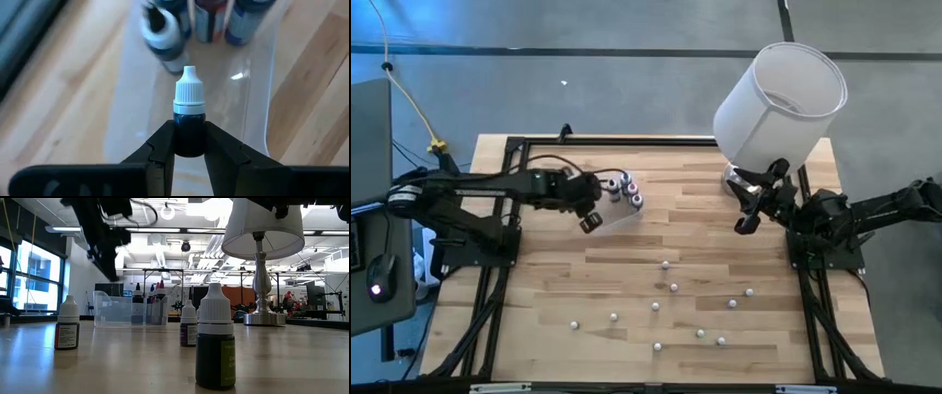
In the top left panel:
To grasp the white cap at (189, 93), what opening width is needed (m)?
0.015 metres.
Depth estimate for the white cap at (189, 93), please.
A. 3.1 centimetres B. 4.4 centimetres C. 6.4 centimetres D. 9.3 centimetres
D
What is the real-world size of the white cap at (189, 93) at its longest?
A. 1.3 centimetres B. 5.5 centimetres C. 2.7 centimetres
C
